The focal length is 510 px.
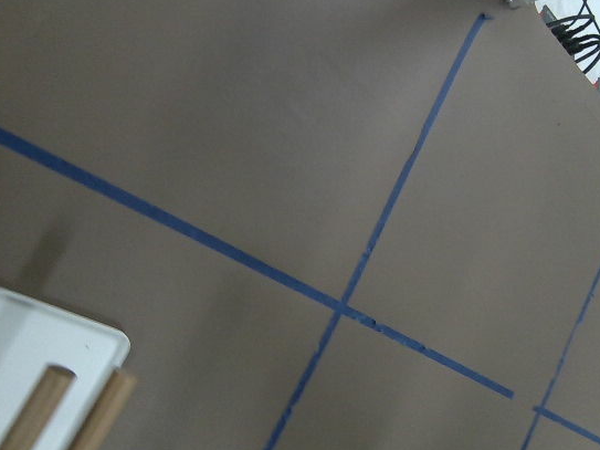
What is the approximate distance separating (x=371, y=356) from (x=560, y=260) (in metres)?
0.319

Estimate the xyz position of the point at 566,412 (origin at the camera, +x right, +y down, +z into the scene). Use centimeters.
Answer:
(38.0, 26.8, 73.1)

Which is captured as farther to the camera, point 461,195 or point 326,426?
point 461,195

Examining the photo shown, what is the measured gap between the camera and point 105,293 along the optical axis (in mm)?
378

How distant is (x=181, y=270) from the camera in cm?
40.5

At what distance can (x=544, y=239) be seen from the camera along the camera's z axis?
0.645 m

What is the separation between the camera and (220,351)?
432 mm

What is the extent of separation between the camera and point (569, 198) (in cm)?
66.1

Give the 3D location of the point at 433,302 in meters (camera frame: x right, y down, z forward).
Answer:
(0.145, 0.084, 0.558)

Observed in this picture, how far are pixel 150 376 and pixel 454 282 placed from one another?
0.337m

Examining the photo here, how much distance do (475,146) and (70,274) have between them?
421 mm

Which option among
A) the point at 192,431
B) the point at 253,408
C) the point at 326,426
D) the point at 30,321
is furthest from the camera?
the point at 326,426

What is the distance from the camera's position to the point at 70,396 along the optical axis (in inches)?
14.71

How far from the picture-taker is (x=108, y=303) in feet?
1.245

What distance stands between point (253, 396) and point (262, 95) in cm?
26.0

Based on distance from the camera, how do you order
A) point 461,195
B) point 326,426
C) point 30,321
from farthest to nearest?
point 461,195 > point 326,426 > point 30,321

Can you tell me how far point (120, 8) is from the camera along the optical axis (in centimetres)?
35.6

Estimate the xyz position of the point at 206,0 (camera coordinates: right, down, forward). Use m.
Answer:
(-0.071, -0.169, 0.385)

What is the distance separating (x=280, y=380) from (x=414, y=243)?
0.636ft

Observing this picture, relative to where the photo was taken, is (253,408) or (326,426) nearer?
(253,408)

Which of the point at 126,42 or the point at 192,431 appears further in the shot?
the point at 192,431

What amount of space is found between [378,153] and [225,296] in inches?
7.76

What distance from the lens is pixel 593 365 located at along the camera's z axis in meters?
0.752
